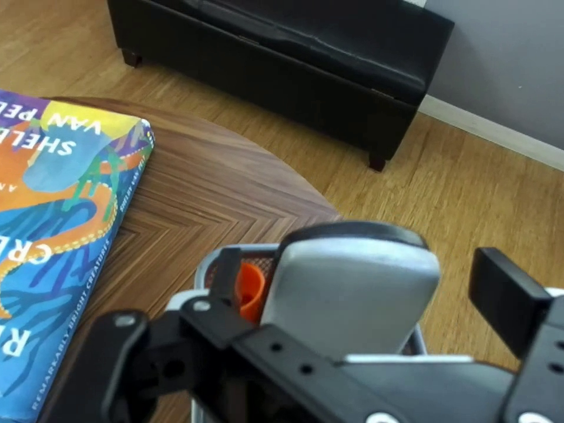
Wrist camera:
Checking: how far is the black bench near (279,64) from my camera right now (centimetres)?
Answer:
approximately 142.7 centimetres
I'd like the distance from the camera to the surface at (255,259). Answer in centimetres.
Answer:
approximately 32.0 centimetres
